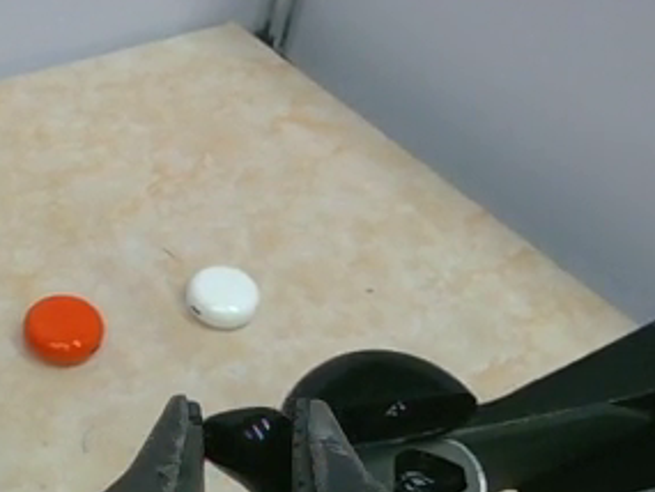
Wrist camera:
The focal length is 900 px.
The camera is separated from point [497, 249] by 29.5 in.
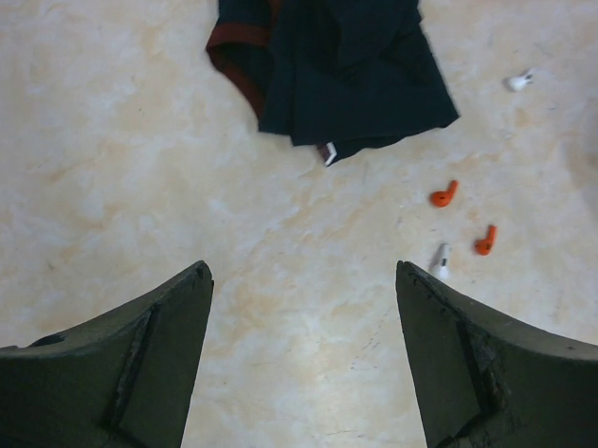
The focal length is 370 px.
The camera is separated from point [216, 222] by 13.3 in.
